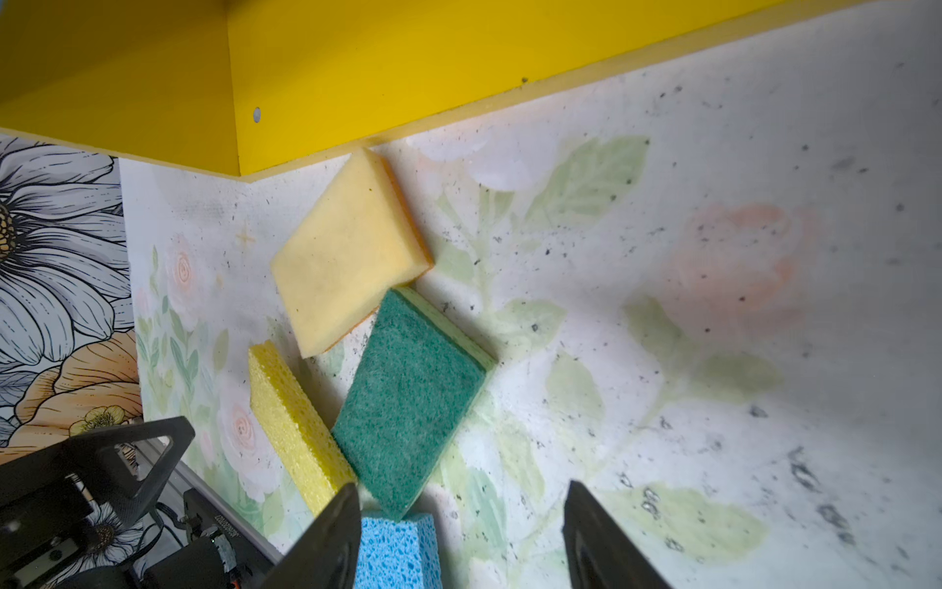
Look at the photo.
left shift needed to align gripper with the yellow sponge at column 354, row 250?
yes

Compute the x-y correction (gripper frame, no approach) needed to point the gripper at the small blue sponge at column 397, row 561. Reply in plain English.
It's 3.7 centimeters left and 12.5 centimeters down in the gripper's frame.

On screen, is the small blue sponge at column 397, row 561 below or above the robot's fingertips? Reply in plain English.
The small blue sponge at column 397, row 561 appears below the robot's fingertips in the picture.

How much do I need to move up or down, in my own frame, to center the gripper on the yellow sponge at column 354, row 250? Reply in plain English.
Target offset 3.2 centimeters up.

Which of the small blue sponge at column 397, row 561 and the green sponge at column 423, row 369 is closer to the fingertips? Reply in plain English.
Closest is the green sponge.

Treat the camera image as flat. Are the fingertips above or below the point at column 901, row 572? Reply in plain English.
The fingertips appear above the point at column 901, row 572 in the camera image.

